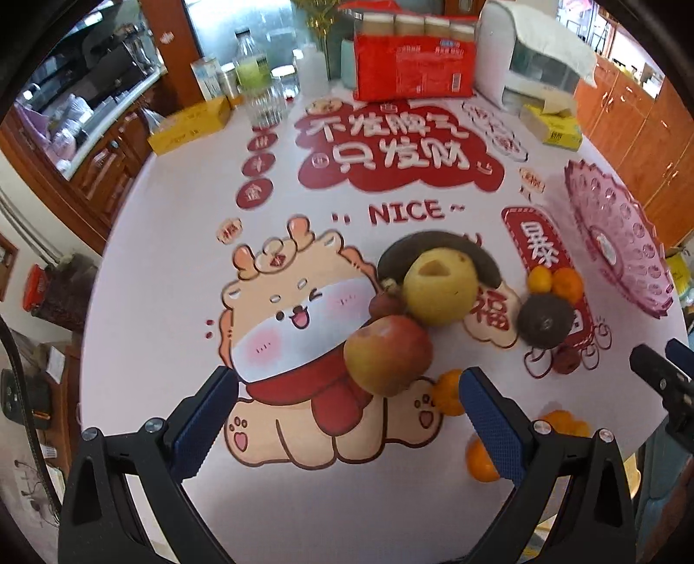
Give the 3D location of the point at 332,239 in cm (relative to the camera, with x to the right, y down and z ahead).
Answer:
(-1.4, -6.1, 29.4)

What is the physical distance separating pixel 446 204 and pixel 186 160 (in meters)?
0.466

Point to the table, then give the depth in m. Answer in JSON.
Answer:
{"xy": [152, 269], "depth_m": 0.299}

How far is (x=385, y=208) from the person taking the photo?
1.013 ft

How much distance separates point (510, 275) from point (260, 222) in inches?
12.07

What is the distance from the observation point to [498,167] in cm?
34.1

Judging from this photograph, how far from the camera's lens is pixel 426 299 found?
20.6cm

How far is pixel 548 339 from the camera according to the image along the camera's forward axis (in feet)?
0.646

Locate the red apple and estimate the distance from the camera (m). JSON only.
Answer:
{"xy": [388, 355], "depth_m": 0.182}

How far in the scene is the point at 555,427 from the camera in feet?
0.549

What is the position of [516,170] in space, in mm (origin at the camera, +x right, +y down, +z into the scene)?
(282, -205, 339)

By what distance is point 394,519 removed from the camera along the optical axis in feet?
0.569

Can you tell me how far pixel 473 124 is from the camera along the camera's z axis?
0.395 m

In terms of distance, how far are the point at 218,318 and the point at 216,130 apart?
0.421 metres

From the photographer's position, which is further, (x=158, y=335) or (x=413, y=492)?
(x=158, y=335)

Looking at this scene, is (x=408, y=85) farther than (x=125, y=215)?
Yes

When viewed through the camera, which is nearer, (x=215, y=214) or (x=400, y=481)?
(x=400, y=481)

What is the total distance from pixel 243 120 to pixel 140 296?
1.322ft

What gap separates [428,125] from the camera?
39.0cm
